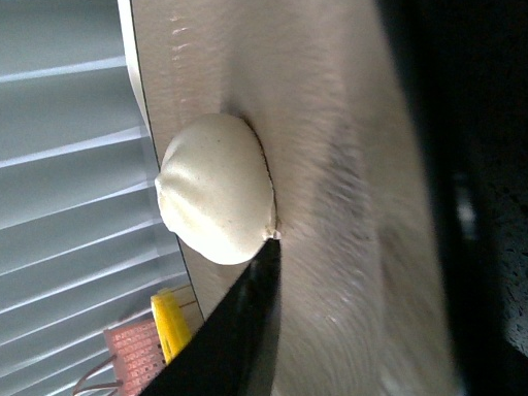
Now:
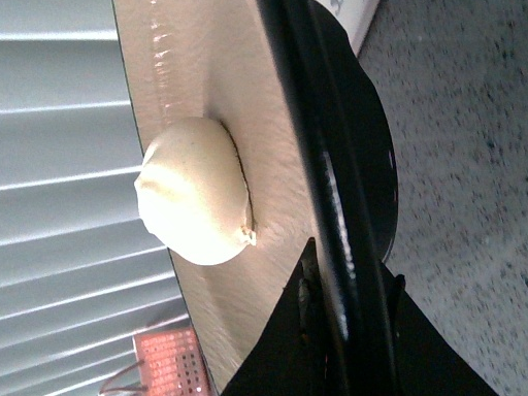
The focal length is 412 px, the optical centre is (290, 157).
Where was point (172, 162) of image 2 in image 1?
moved
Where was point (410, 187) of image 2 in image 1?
hidden
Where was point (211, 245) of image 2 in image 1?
moved
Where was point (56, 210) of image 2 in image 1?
out of view
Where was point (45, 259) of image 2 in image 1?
out of view
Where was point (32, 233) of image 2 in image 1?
out of view
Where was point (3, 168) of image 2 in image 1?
out of view
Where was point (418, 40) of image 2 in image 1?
out of view
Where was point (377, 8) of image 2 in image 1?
out of view
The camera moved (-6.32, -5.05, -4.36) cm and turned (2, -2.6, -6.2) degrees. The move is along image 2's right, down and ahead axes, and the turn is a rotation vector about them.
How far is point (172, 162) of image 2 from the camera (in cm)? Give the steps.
Match in image 1: it moved, so can't triangulate
Estimated depth ≈ 15.8 cm
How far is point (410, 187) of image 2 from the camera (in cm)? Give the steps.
Match in image 1: hidden, so can't triangulate
Estimated depth ≈ 23.0 cm
